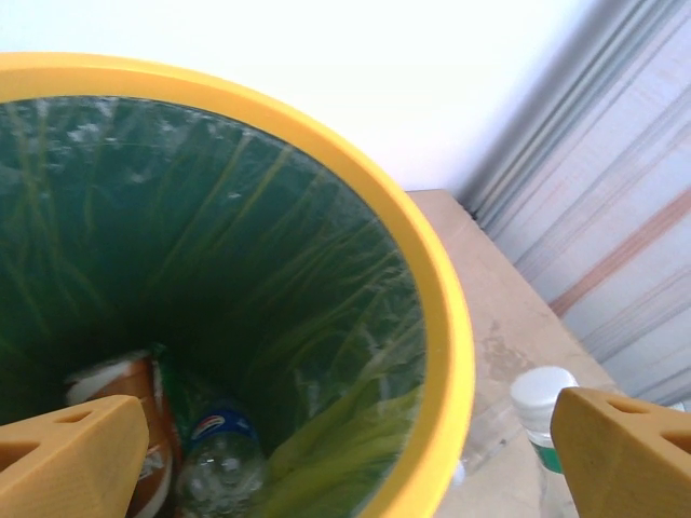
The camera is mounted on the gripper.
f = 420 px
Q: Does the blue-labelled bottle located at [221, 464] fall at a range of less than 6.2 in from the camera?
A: no
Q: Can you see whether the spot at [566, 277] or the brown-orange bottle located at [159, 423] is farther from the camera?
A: Depth comparison of the spot at [566, 277] and the brown-orange bottle located at [159, 423]: the farther is the spot at [566, 277].
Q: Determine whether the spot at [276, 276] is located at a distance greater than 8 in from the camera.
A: yes
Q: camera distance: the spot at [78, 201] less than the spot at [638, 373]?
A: yes
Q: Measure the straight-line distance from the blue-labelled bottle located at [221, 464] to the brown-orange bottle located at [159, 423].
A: The blue-labelled bottle located at [221, 464] and the brown-orange bottle located at [159, 423] sit about 2.1 in from each other.
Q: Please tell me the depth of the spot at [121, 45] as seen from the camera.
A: The camera sees the spot at [121, 45] at a depth of 16.4 in.
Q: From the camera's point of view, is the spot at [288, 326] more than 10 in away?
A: yes
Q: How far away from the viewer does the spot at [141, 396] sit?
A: The image puts the spot at [141, 396] at a depth of 11.2 in.
